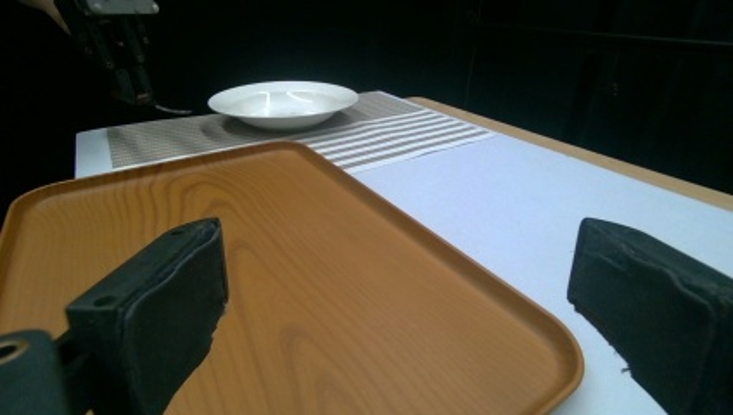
What's the distance from my viewpoint to point (106, 182)? In m, please. No need to be exact.
0.36 metres

What's the distance from my viewpoint to point (419, 123)? In m, please. No need to be exact.
0.55 metres

What's the distance from my viewpoint to point (317, 89)? In m, please. No need to be exact.
0.62 metres

What's the distance from my viewpoint to point (433, 120)? In m, please. No need to be exact.
0.57 metres

What's the distance from my viewpoint to point (303, 146)? In m, please. No need to be exact.
0.43 metres

What's the distance from my viewpoint to point (557, 156)? In m, please. No need to be exact.
0.45 metres

Depth reading at point (118, 37)? In m, please. No need to be exact.
0.41 metres

how far between point (317, 89) and point (433, 120)
In m, please. No need to be exact.
0.20 metres

